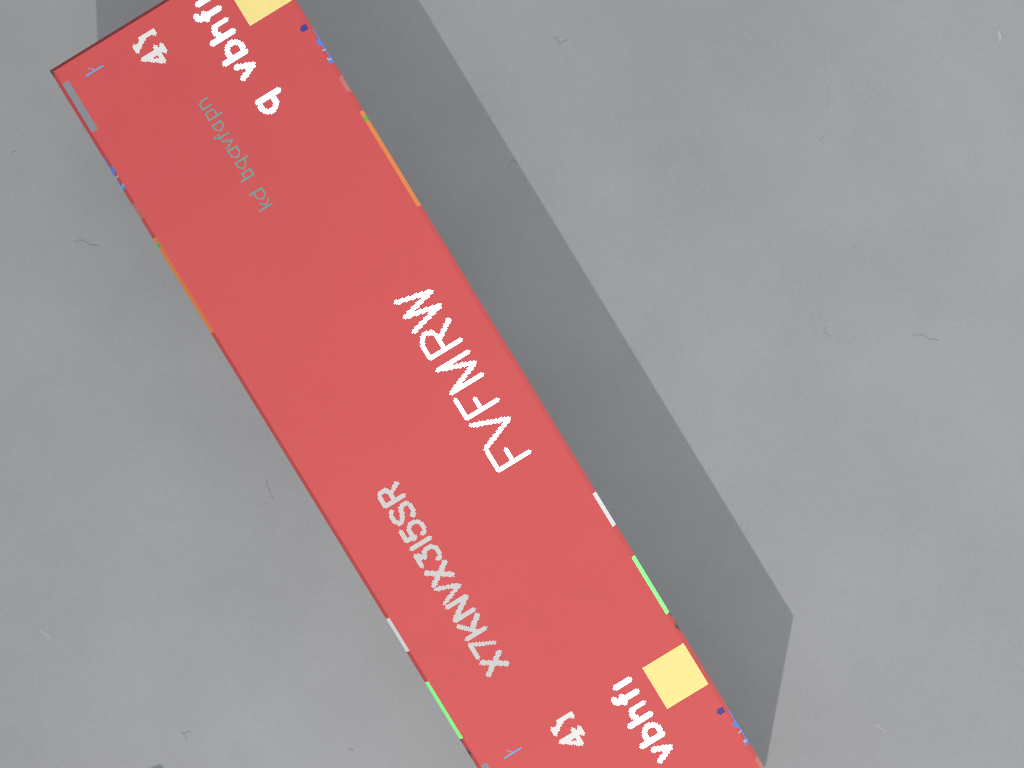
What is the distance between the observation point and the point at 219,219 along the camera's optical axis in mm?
293

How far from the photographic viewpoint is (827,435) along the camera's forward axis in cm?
33.0

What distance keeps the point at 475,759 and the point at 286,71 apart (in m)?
0.135

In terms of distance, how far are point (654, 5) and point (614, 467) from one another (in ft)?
0.323

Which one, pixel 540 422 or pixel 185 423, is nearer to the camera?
pixel 540 422

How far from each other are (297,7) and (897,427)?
15.2 cm

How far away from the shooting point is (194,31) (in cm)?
29.2

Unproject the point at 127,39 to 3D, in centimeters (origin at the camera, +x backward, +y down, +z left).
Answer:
(-29.2, -6.5, 7.3)

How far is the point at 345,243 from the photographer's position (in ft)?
0.961

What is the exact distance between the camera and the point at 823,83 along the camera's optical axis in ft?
1.078

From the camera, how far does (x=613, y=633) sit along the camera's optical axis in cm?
29.4

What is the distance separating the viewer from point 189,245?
293 mm

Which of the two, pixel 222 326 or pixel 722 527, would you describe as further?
pixel 722 527

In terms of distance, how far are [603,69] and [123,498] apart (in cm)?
13.7

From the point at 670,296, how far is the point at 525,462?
0.191 feet

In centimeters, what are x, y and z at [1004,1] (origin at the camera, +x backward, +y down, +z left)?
(-32.8, -8.1, -10.5)

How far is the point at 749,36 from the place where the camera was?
328 mm

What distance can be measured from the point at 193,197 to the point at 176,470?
0.218 feet

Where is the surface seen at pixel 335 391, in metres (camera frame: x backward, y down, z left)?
(-0.293, 0.001, 0.033)

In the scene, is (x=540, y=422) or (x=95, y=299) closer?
(x=540, y=422)

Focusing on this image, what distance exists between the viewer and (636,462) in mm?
330
